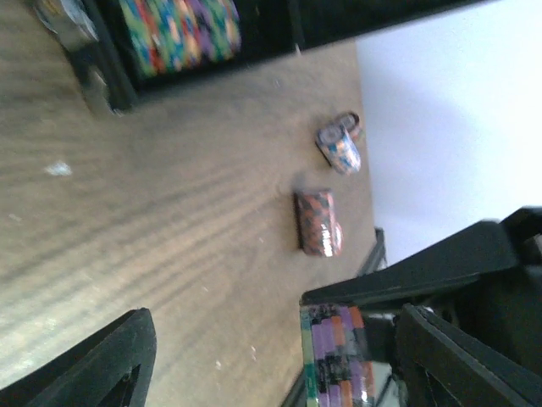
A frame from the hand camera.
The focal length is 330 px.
### The spot at (x=336, y=332) is how far from the camera?
107mm.

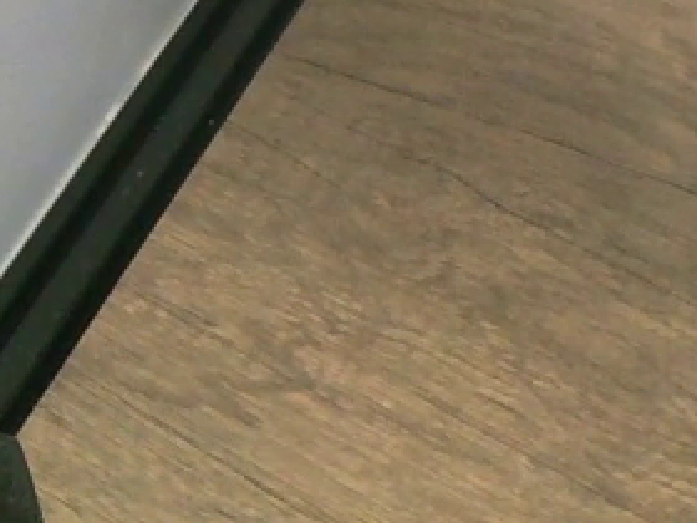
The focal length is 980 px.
### The spot at (x=506, y=277) is how far from the camera?
331mm.

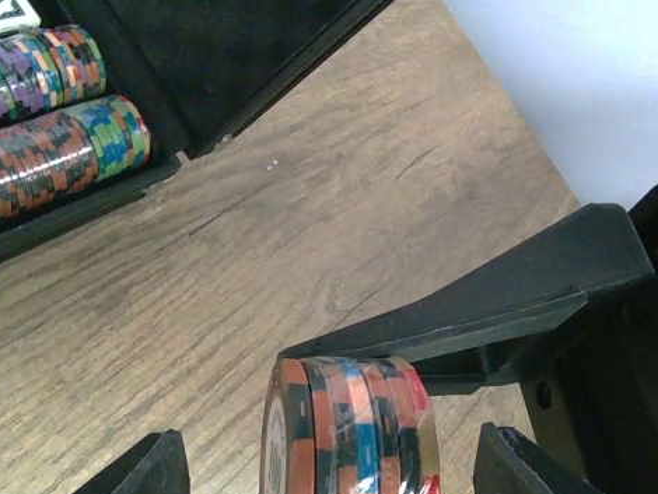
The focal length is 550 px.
### The spot at (x=77, y=130) is how far from the camera?
265mm.

